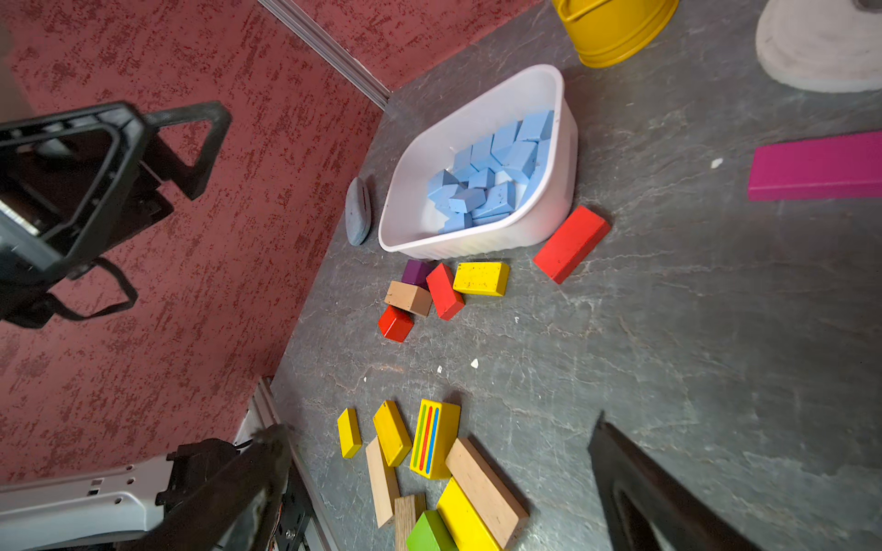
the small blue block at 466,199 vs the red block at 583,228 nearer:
the red block
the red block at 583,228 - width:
31 mm
